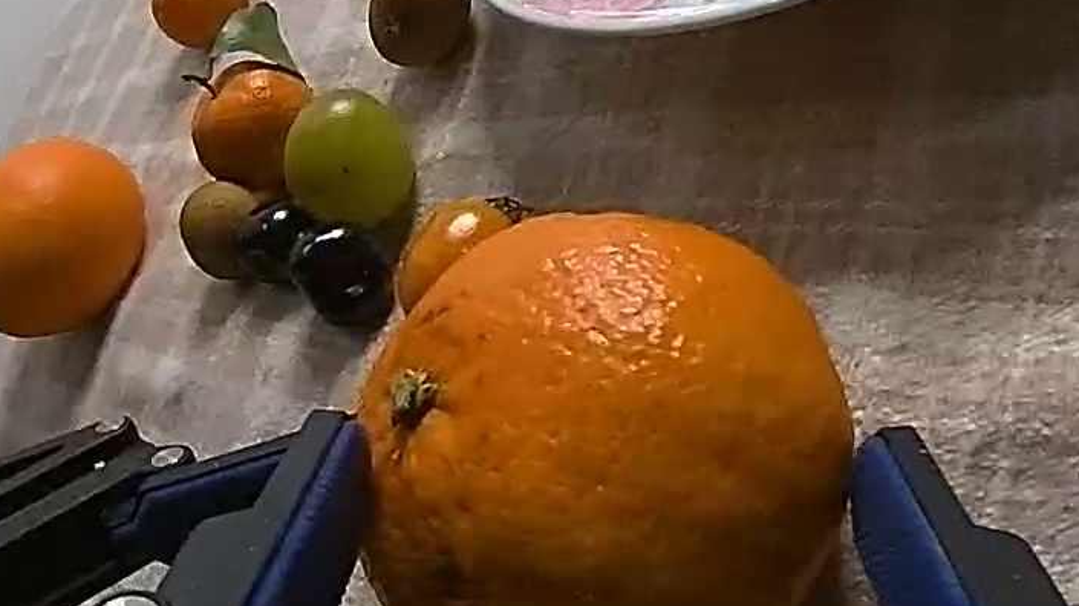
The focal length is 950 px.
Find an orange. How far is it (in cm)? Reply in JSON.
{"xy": [608, 421], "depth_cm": 10.6}
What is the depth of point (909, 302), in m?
0.15
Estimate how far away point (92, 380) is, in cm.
28.1
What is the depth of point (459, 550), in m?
0.11
